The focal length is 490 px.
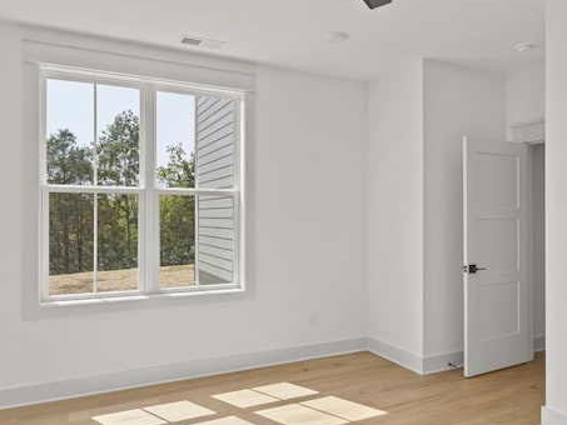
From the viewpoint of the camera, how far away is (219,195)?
14.0 ft

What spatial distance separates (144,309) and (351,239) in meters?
2.00

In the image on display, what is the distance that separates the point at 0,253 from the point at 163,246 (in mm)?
1115

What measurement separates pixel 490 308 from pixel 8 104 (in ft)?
13.1

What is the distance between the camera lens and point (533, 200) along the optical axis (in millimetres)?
4729

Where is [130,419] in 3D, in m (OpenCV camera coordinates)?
(-0.99, 1.35, 3.22)

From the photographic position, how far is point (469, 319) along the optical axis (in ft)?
12.6

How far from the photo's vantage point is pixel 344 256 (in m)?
4.69

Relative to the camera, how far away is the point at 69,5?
319 centimetres

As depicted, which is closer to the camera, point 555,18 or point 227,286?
point 555,18

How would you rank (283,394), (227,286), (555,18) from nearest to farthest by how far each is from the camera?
(555,18) < (283,394) < (227,286)

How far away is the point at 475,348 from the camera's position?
3.89 metres

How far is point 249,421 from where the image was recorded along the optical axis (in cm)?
314

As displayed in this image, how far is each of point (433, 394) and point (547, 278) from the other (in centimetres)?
124

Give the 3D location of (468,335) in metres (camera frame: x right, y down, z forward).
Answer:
(1.51, 1.01, 3.86)

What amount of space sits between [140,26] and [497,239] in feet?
10.7

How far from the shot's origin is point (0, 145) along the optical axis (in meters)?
3.50

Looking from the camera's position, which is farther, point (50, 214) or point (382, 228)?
point (382, 228)

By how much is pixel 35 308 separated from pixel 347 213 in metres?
2.71

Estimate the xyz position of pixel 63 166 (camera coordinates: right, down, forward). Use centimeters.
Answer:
(-164, -34, 377)

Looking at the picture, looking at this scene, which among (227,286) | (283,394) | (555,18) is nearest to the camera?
(555,18)

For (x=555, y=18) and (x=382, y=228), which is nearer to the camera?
(x=555, y=18)

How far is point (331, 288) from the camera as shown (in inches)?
182
